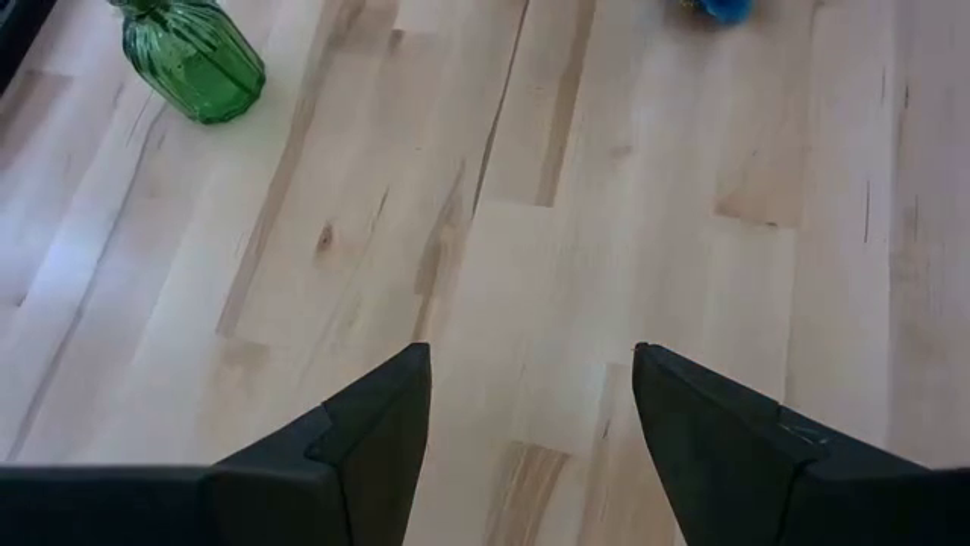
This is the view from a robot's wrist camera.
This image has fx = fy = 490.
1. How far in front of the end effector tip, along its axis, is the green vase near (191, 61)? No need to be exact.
About 213 mm.
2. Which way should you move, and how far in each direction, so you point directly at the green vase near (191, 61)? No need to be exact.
Left by 185 mm, up by 77 mm.
